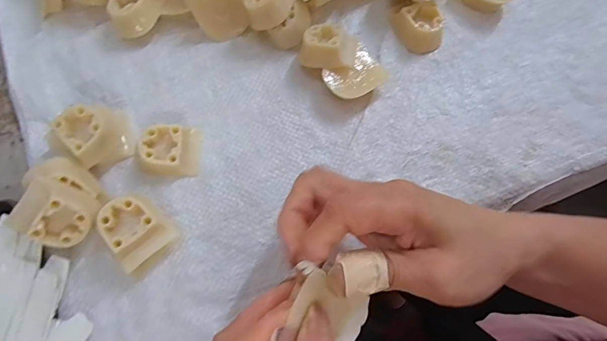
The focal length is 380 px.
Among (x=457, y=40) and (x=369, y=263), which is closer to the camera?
(x=369, y=263)

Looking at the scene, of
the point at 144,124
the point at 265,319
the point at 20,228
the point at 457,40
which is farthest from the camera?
the point at 457,40

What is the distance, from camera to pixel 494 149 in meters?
0.294

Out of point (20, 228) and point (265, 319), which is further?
point (20, 228)

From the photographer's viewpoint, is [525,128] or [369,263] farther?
[525,128]

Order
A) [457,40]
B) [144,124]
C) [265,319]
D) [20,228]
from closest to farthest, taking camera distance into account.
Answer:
[265,319], [20,228], [144,124], [457,40]

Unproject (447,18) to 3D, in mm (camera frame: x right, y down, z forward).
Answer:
(122, -128, 325)

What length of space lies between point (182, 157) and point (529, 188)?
257 millimetres

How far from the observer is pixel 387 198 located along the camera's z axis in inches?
7.02

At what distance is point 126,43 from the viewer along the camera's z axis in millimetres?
307

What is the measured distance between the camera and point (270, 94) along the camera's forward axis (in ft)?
0.991

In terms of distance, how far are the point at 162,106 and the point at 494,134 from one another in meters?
0.256

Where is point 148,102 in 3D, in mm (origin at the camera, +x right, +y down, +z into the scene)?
(-119, -52, 295)

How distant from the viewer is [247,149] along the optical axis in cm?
28.9

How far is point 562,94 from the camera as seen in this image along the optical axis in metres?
0.311

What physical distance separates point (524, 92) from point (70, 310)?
366 mm

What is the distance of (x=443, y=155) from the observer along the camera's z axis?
0.291 meters

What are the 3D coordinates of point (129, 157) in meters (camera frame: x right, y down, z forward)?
(-0.129, -0.009, 0.284)

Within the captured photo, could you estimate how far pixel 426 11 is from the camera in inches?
12.28

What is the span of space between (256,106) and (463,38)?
0.600 ft

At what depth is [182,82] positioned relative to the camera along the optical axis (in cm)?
30.1

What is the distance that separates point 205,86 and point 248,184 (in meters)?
0.087

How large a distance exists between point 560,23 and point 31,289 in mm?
445
